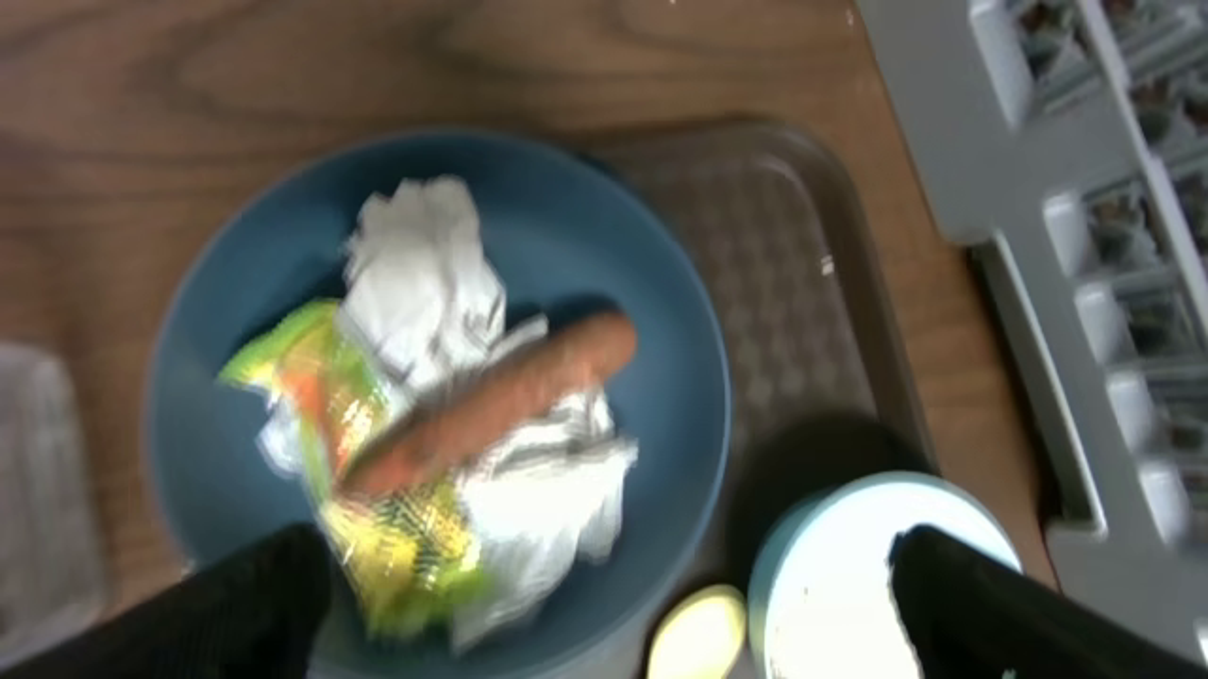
1. Determine the length of the orange-brown sausage. Answer in a sentence.
In the real world, the longest dimension of the orange-brown sausage is about 125 millimetres.
2. the orange-brown sausage, width
Answer in a sentence.
The estimated width of the orange-brown sausage is 21 millimetres.
3. From the yellow-green wrapper located at (378, 547), how far is the dark blue dish located at (652, 283)? Answer in a sentence.
The actual distance between the yellow-green wrapper and the dark blue dish is close to 144 millimetres.
